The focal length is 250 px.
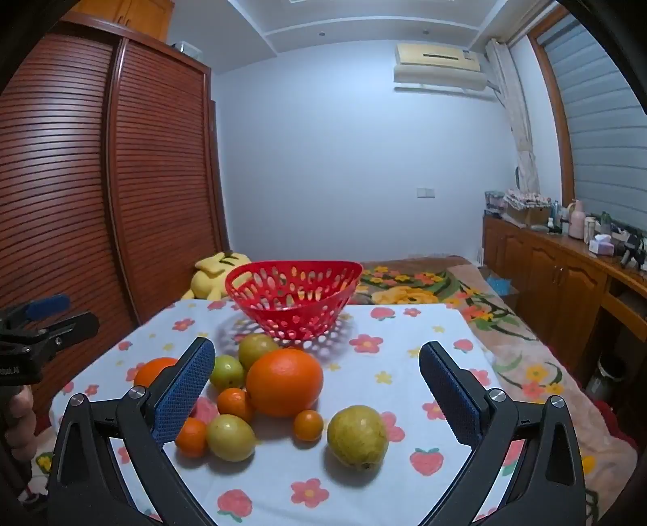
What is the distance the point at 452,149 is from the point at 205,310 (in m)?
2.30

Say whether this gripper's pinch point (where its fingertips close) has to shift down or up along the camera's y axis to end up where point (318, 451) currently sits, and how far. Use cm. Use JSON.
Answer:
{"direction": "down", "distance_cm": 15.1}

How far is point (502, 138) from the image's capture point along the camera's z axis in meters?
1.65

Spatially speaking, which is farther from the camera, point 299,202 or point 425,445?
point 299,202

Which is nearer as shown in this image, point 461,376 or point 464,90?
point 461,376

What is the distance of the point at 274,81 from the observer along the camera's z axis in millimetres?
1920

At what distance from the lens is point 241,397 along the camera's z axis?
0.783 ft

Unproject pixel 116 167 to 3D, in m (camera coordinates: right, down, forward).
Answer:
(-0.762, -0.384, 0.660)

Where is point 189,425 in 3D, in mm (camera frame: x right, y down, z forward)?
(-128, 157, 190)

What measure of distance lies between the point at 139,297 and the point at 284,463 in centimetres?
92.5

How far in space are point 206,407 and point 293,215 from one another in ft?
7.11

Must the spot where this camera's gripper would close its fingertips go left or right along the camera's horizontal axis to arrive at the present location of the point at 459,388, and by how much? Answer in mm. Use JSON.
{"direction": "right", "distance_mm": 49}

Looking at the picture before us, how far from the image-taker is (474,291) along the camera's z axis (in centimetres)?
107.5

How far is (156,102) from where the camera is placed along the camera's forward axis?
0.79m

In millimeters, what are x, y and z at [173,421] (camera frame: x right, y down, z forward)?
(-51, 54, 65)

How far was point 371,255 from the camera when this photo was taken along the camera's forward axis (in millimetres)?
2303

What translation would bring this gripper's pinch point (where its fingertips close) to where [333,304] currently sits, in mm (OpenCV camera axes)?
(24, 16, 232)

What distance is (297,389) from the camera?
0.23 metres

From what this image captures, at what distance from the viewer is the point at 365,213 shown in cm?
218.9

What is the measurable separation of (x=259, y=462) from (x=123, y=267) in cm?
89.6

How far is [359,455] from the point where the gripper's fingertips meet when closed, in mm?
129

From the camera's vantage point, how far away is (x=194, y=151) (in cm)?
114.6

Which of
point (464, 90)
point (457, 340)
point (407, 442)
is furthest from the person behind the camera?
point (464, 90)

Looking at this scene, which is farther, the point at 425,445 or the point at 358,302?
the point at 358,302

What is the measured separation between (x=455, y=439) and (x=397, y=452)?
0.216ft

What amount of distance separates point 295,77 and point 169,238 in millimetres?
1963

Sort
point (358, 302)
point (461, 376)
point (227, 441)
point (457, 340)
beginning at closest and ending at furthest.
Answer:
point (461, 376), point (227, 441), point (457, 340), point (358, 302)
